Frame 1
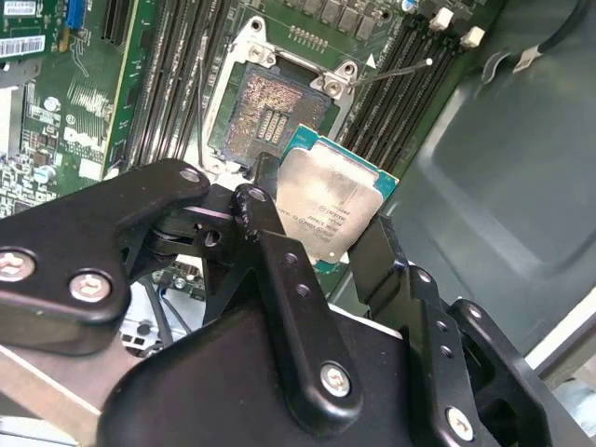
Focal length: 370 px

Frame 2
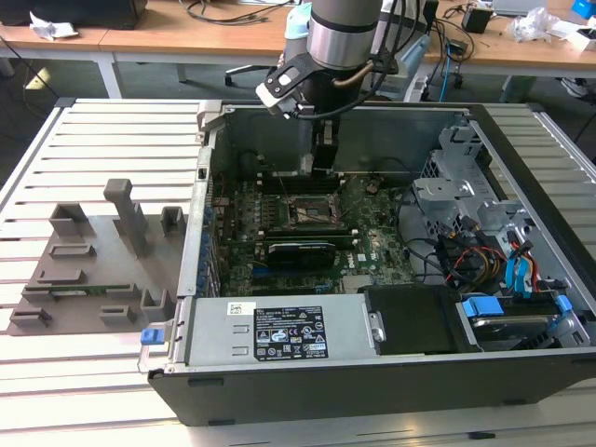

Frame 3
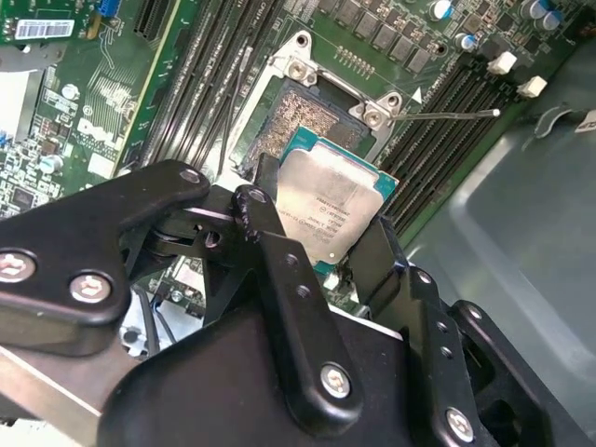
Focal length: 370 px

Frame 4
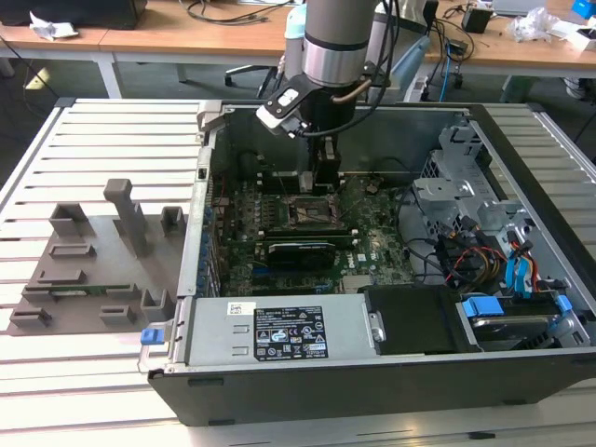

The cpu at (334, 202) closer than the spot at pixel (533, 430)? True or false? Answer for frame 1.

false

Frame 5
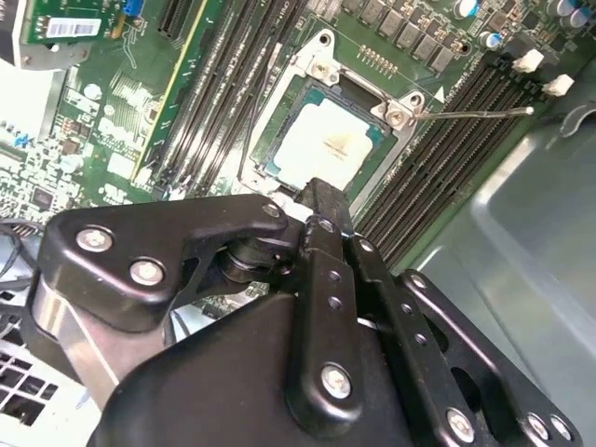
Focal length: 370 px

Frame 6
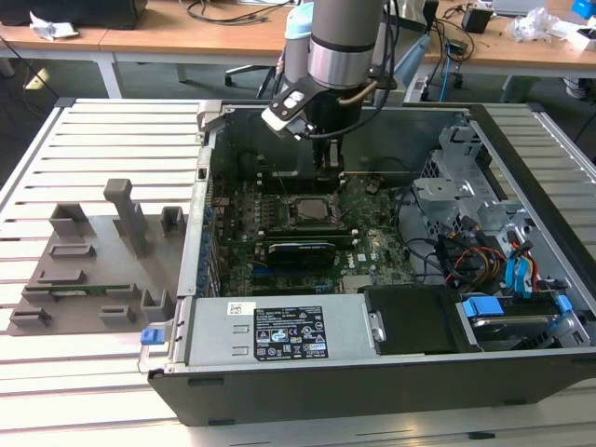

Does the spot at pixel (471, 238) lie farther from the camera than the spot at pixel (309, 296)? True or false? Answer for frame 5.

true

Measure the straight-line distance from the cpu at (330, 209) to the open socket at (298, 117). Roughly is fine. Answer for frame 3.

7 centimetres

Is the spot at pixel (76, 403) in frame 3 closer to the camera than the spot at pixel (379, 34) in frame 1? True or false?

true

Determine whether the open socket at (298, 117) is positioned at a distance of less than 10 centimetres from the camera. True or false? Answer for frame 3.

false

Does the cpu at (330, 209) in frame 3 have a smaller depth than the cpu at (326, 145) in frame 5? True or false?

true

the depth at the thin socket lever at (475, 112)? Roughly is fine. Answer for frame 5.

19 centimetres

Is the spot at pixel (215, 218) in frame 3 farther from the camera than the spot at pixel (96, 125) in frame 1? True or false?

false

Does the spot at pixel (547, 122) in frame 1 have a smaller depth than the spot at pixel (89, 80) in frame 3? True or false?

true

